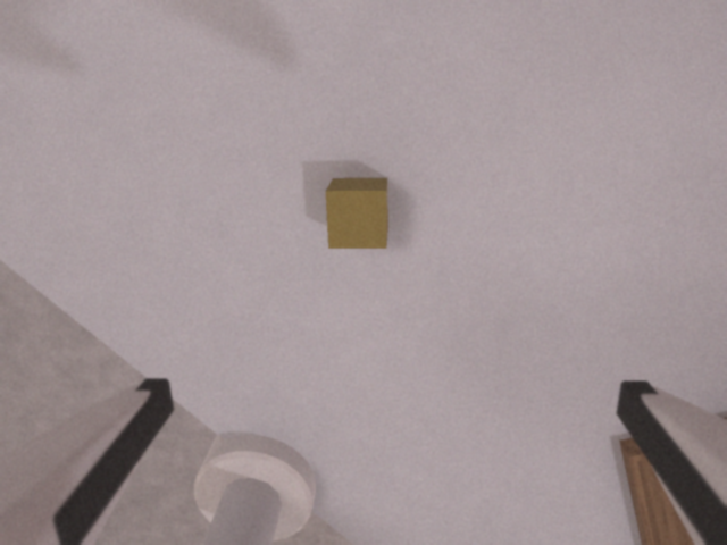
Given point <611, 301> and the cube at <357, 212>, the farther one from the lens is point <611, 301>.
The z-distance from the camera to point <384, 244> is 284 mm.
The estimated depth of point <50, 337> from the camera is 1449 mm.
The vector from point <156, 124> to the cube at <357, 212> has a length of 132 mm.
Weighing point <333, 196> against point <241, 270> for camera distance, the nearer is point <333, 196>.
